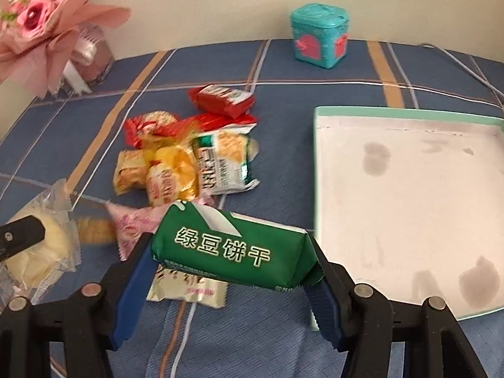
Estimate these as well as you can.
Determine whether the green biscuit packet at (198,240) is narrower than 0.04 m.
yes
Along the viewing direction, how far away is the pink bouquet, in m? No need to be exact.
0.34
